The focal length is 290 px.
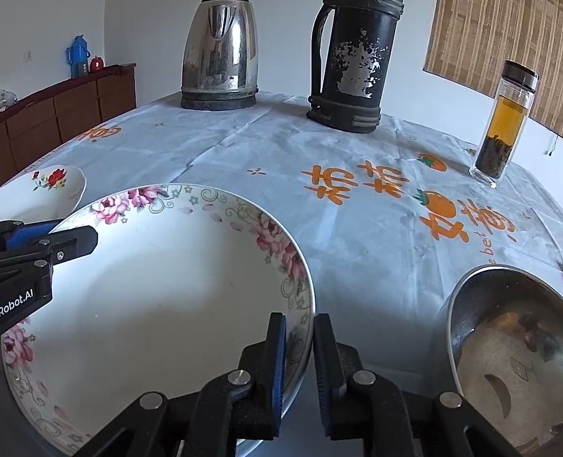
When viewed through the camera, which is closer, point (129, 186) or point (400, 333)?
point (400, 333)

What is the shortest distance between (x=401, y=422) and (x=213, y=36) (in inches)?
22.62

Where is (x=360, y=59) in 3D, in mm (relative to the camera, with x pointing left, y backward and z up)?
(-124, -389, 275)

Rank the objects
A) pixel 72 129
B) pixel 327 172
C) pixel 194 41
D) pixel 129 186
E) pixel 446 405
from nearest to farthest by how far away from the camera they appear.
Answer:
1. pixel 446 405
2. pixel 129 186
3. pixel 327 172
4. pixel 194 41
5. pixel 72 129

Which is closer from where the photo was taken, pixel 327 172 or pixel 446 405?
pixel 446 405

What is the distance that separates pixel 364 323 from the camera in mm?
167

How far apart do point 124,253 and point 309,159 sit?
0.24 m

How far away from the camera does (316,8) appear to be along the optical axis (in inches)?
52.24

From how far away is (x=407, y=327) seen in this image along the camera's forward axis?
16.5cm

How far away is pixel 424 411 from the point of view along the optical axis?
2.38 inches

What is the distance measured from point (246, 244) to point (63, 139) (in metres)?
2.13

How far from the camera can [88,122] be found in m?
1.68

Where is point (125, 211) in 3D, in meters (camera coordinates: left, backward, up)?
(0.110, -0.180, 0.014)

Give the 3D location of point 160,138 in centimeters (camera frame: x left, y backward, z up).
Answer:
(17.8, -37.9, 13.4)

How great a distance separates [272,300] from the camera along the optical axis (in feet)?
0.49

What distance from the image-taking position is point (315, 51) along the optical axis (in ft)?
1.45

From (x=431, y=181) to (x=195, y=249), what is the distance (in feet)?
1.04

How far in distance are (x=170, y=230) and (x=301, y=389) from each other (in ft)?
0.44

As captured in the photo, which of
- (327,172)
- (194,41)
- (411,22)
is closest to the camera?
(327,172)

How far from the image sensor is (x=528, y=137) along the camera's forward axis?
124.7 centimetres

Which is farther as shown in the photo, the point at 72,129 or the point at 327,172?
the point at 72,129

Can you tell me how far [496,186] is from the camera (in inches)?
15.20

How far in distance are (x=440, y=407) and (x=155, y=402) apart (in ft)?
0.25
